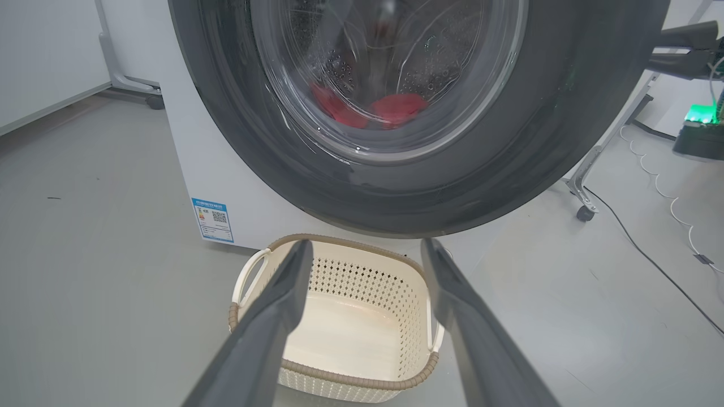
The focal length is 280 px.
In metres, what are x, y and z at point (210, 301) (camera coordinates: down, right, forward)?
(0.183, -0.263, 0.472)

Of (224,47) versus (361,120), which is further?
(361,120)

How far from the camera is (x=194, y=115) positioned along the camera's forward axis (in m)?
0.383

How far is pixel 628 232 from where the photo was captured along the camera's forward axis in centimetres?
92.4

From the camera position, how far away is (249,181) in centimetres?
44.4

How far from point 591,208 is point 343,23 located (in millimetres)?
1008

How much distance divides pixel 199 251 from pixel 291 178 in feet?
1.016

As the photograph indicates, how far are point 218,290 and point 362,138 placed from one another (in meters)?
0.373

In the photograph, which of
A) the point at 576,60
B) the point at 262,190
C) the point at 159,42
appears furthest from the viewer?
the point at 262,190

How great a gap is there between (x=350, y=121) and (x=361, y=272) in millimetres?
248

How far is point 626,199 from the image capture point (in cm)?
111.1

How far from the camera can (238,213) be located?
19.26 inches

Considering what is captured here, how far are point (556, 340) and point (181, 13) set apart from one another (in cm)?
81.0

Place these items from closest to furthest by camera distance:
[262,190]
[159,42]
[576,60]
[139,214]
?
[576,60] → [159,42] → [262,190] → [139,214]

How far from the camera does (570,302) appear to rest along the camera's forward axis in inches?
25.05

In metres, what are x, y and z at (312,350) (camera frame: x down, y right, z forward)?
(0.247, -0.079, 0.438)

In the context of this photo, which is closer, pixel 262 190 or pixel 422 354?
pixel 422 354

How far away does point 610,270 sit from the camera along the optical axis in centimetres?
75.3

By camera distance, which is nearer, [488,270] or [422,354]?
[422,354]

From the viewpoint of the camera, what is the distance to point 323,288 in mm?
492

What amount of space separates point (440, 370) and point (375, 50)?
51.3cm

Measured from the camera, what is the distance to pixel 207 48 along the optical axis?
1.006 feet

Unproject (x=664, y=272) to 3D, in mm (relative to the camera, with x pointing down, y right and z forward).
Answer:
(234, 914, 788)
